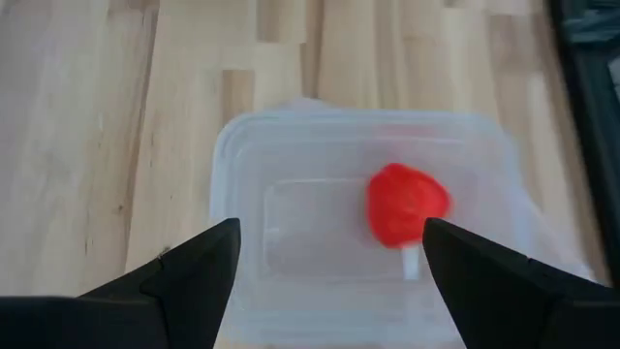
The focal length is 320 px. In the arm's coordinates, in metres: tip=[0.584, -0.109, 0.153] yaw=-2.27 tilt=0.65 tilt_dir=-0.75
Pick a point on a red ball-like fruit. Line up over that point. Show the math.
Red ball-like fruit: pixel (407, 204)
Spot straight below the gripper: (314, 254)
Error right in the image ≈ 0.060 m
Error up in the image ≈ 0.031 m
Image right, in the arm's axes = (cos(yaw), sin(yaw)) = (cos(-2.27), sin(-2.27)) = (-0.644, -0.765)
Image up, in the arm's axes = (-sin(yaw), cos(yaw)) = (0.765, -0.644)
Move = error right · image right + error up · image up = 0.060 · (-0.644, -0.765) + 0.031 · (0.765, -0.644) = (-0.015, -0.066) m
Target = tip + move = (0.584, -0.109) + (-0.015, -0.066) = (0.569, -0.175) m
Distance to move = √((-0.015)² + (-0.066)²) = 0.068 m
Lined up before moving (within 0.02 m)? 0.068 ≥ 0.02, so no
